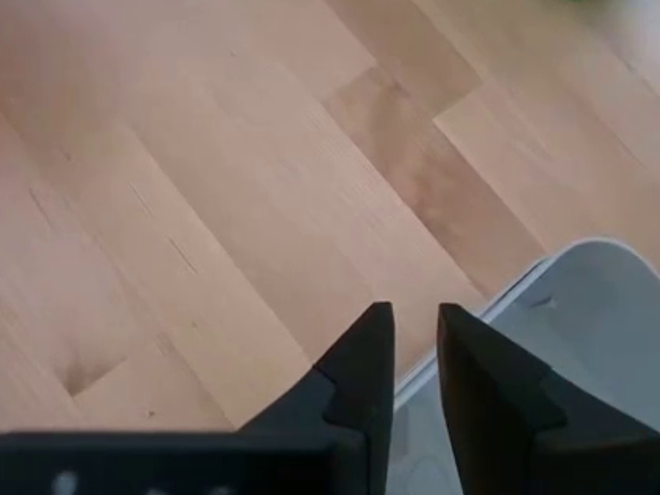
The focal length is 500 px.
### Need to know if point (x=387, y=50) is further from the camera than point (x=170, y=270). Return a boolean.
True

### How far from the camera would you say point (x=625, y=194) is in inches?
11.4in

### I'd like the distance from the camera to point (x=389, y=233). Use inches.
10.6in

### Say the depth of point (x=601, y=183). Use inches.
11.4in

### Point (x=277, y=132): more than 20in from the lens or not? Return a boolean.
False

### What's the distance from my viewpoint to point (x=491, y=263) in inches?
10.6in

